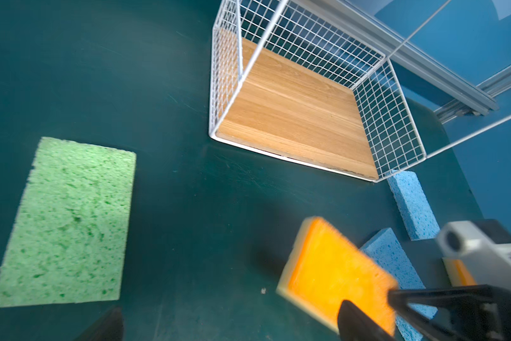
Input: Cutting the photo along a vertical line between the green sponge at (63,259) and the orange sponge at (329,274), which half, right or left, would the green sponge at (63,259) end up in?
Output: left
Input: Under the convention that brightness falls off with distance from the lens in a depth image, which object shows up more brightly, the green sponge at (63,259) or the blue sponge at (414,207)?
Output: the green sponge
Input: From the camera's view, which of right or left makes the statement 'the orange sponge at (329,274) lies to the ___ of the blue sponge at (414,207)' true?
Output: left
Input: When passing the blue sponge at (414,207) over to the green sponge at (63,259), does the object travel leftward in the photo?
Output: yes
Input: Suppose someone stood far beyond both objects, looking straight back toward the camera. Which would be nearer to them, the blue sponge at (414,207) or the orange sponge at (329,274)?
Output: the blue sponge
